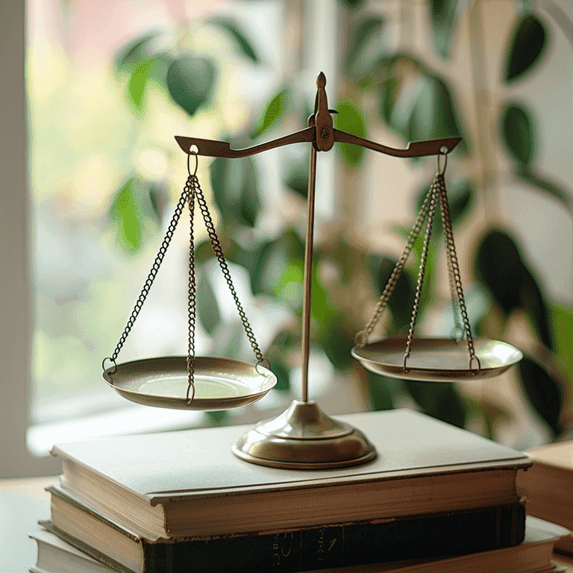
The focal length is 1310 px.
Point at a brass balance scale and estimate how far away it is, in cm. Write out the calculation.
Location: (255, 380)
Edge pixels: (145, 404), (449, 233)
Apparent span = √((449 − 145)² + (404 − 233)²) = 349 px
Physical span ≈ 20.2 cm
Distance from the camera = focal length × physical span / apparent span = 1310 × 20.2 / 349 = 75.8 cm
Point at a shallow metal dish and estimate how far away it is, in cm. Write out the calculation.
Location: (174, 383)
Edge pixels: (104, 378), (276, 383)
Apparent span = √((276 − 104)² + (383 − 378)²) = 172 px
Physical span ≈ 9.9 cm
Distance from the camera = focal length × physical span / apparent span = 1310 × 9.9 / 172 = 75.4 cm
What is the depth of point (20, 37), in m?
1.033
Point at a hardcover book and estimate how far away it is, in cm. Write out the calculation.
Location: (275, 495)
Edge pixels: (63, 488), (529, 462)
Apparent span = √((529 − 63)² + (488 − 462)²) = 467 px
Physical span ≈ 26.4 cm
Distance from the camera = focal length × physical span / apparent span = 1310 × 26.4 / 467 = 74.1 cm
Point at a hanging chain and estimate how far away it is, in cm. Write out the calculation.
Location: (191, 292)
Edge pixels: (186, 400), (193, 154)
Apparent span = √((193 − 186)² + (400 − 154)²) = 246 px
Physical span ≈ 14.2 cm
Distance from the camera = focal length × physical span / apparent span = 1310 × 14.2 / 246 = 75.6 cm
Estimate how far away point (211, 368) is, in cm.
78.1
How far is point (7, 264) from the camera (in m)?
1.058
